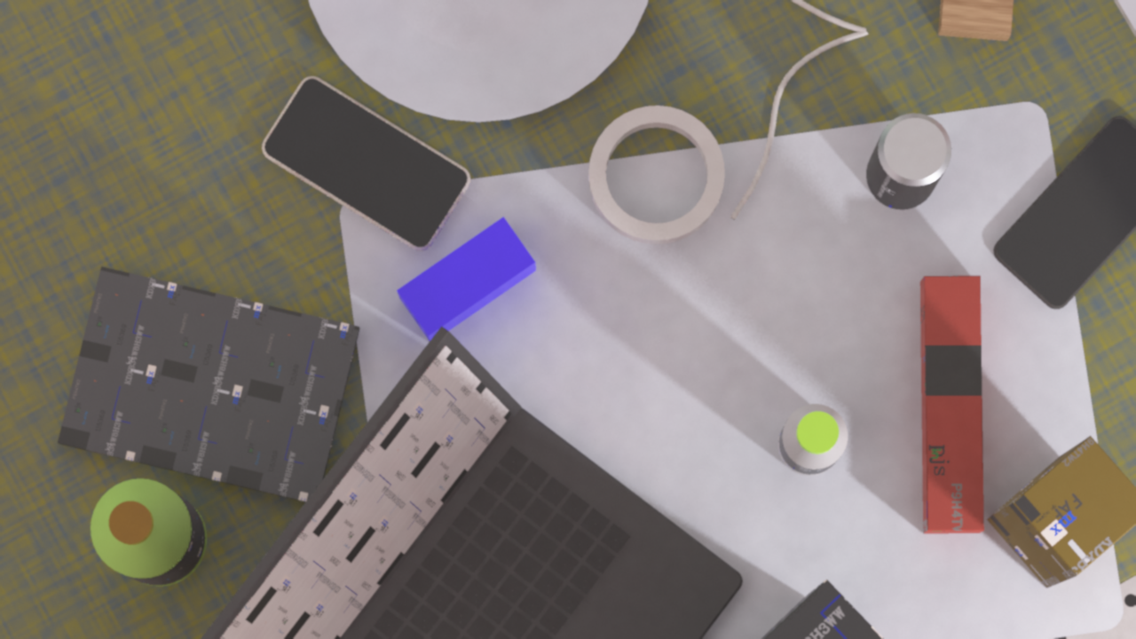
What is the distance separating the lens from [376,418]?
2.92m

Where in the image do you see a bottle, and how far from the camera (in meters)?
[812, 439], 2.999 meters

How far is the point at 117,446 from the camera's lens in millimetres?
3102

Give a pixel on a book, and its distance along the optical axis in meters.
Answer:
(209, 384), 3.107 meters

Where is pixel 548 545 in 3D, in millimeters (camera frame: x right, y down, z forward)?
(-15, 167, 3091)

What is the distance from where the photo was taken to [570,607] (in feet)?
10.12

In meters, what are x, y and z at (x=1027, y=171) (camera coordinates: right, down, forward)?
(0.344, -0.111, 3.133)

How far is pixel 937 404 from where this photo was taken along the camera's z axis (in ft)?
10.09

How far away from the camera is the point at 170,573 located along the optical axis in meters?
3.01

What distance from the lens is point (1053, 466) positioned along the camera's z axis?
2965 mm

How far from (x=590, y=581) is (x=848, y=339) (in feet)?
0.87

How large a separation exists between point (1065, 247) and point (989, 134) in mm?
103

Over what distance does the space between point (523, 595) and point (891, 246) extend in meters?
0.38

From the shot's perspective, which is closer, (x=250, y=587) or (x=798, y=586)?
(x=250, y=587)

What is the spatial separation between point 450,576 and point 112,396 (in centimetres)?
28.5

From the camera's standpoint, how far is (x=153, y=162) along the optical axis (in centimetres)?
313.6

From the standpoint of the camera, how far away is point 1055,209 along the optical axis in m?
3.12
